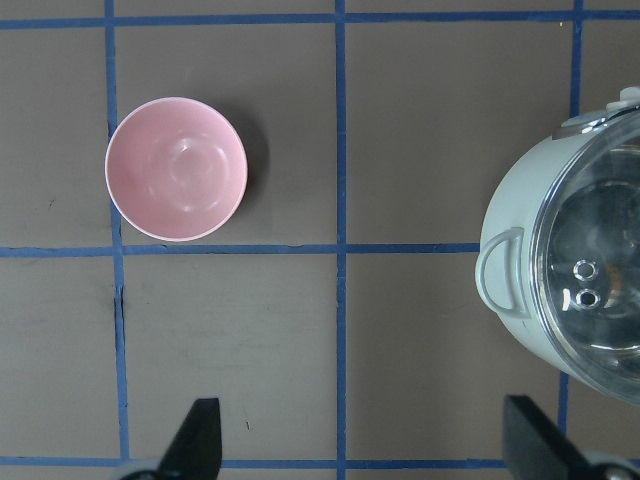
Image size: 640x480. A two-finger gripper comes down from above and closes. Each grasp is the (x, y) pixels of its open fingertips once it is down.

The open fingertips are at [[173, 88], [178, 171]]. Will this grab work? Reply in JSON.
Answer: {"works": true}

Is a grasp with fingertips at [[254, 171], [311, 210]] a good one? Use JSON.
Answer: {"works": false, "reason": "finger_hits_object"}

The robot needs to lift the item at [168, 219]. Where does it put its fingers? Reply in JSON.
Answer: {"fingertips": [[169, 248], [183, 184]]}

